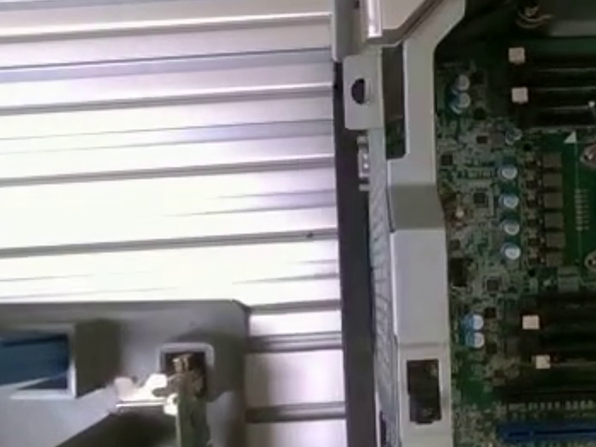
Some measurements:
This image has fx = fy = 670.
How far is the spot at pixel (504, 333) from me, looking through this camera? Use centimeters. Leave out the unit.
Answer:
34.4
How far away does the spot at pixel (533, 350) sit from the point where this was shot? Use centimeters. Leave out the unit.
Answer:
32.9
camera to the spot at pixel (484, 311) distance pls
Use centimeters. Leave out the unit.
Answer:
34.5
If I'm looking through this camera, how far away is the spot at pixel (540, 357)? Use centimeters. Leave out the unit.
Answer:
32.3
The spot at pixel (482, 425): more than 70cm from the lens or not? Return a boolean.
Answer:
False
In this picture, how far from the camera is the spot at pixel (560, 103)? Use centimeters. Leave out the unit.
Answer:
35.1
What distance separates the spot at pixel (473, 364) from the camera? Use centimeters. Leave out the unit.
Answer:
34.4
